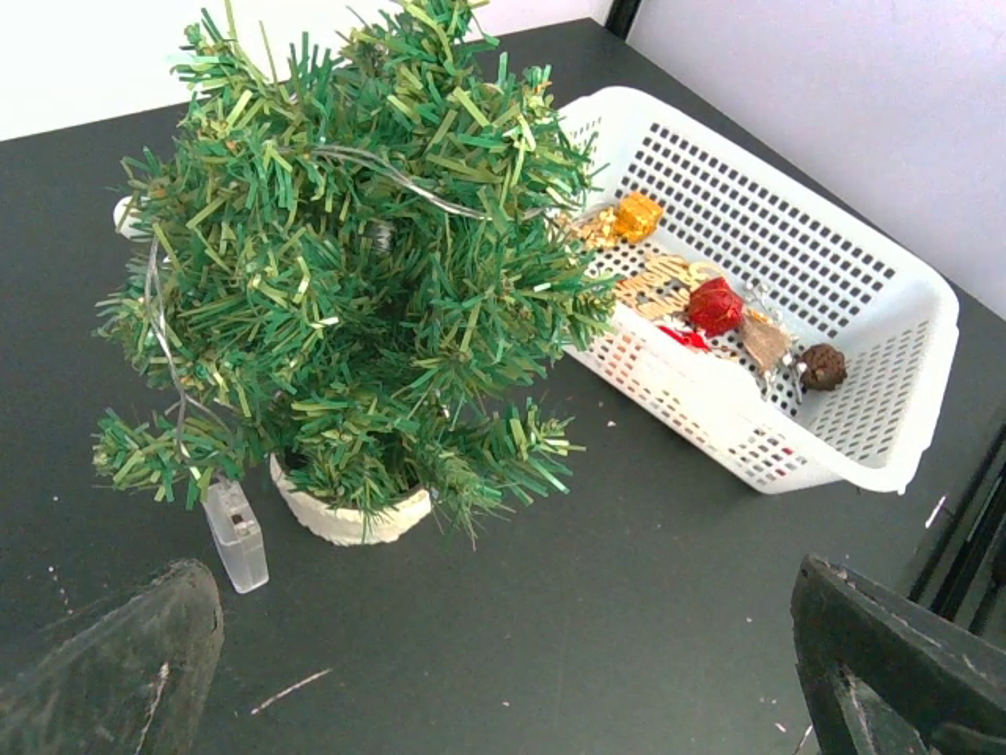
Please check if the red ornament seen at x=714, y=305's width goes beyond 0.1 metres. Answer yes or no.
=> No.
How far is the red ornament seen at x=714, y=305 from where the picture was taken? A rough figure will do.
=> Estimated at 0.53 metres.
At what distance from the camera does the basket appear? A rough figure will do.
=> It's about 0.54 metres away.
